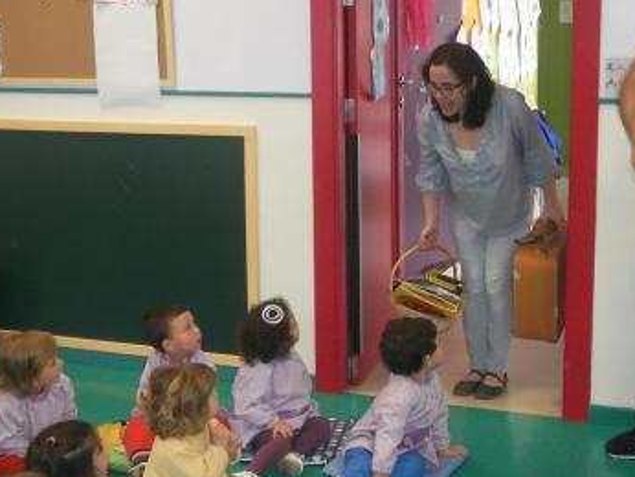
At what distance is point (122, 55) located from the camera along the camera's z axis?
14.2 feet

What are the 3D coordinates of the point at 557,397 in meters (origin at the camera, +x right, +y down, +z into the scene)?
(0.92, 0.61, 4.13)

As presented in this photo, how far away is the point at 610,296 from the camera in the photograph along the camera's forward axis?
12.3 feet

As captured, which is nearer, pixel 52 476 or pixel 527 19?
pixel 52 476

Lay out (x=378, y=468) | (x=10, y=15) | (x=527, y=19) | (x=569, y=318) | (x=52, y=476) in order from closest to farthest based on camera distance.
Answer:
(x=52, y=476), (x=378, y=468), (x=569, y=318), (x=10, y=15), (x=527, y=19)

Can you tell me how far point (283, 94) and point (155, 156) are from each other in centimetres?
61

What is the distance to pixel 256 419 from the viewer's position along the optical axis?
3538 mm

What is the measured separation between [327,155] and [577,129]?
0.93 metres

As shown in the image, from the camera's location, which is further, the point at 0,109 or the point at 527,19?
the point at 527,19

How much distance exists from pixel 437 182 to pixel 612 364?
3.11 feet

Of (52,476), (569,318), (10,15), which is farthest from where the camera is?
(10,15)

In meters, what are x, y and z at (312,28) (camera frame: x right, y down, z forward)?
(-0.02, -0.77, 3.96)

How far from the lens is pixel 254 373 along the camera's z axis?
3.55 meters

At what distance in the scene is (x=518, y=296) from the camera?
16.0ft

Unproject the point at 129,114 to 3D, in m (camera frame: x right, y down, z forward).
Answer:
(-0.74, -0.49, 4.36)

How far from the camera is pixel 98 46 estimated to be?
434cm

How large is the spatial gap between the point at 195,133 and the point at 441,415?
1.54 metres

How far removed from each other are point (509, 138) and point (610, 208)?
49cm

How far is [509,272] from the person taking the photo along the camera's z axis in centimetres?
414

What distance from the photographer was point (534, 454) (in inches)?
141

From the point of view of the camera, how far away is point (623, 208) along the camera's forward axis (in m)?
3.66

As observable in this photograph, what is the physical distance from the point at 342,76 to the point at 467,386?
1.28m
